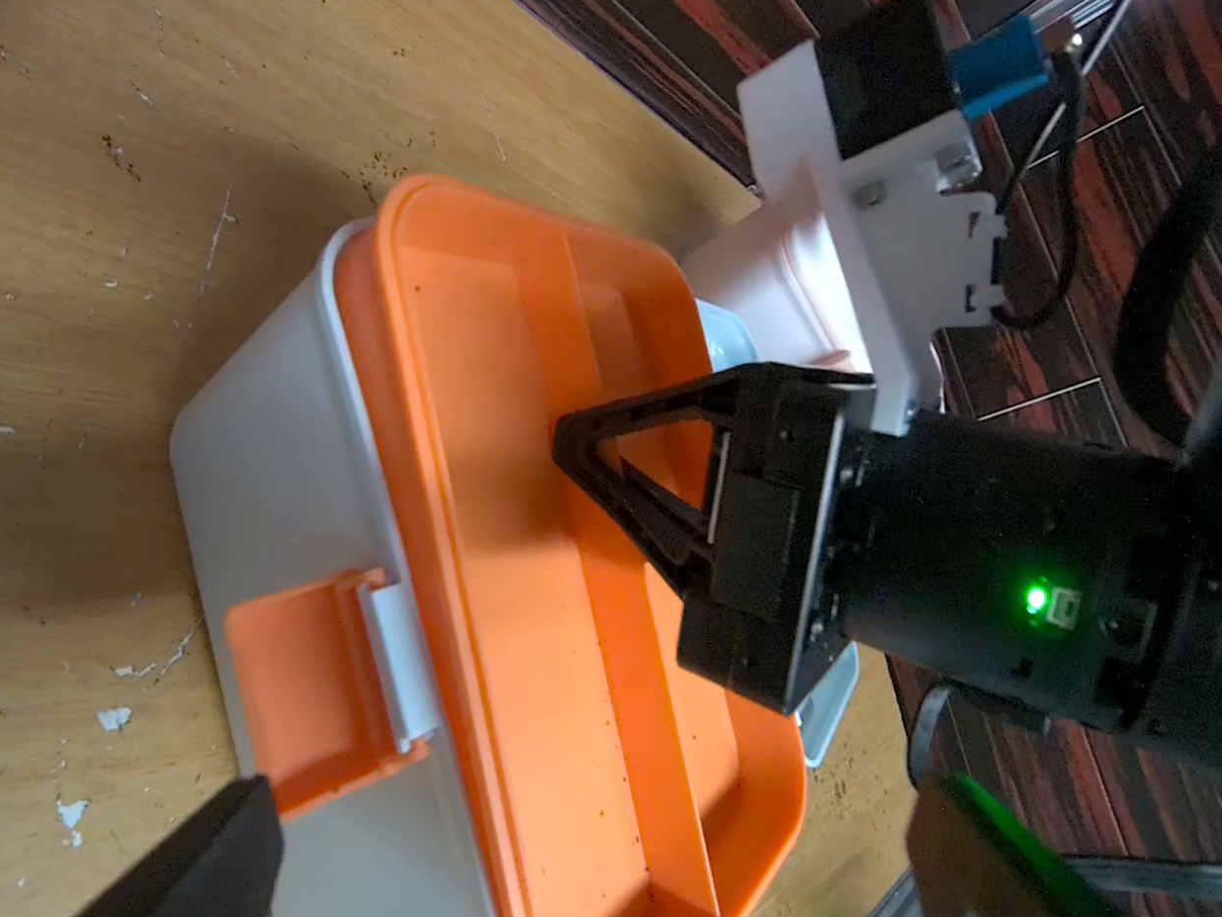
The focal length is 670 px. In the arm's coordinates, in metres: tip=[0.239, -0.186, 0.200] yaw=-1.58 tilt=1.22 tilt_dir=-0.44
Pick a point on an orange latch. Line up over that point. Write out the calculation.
Orange latch: pixel (321, 686)
Where the gripper would land: (117, 843)
Gap right in the image ≈ -0.009 m (measured parallel to the ground, though from here the point appears right of the landing spot)
Gap up in the image ≈ 0.024 m
Image right, in the arm's axes = (cos(yaw), sin(yaw)) = (cos(-1.58), sin(-1.58)) = (-0.009, -1.000)
Image up, in the arm's axes = (-sin(yaw), cos(yaw)) = (1.000, -0.009)
Move = gap right × image right + gap up × image up = -0.009 × (-0.009, -1.000) + 0.024 × (1.000, -0.009) = (0.024, 0.009) m
New position = tip + move = (0.239, -0.186) + (0.024, 0.009) = (0.263, -0.177) m
Length of the move = √(0.024² + 0.009²) = 0.026 m
Lined up to begin with (within 0.02 m)? 0.026 ≥ 0.02, so no
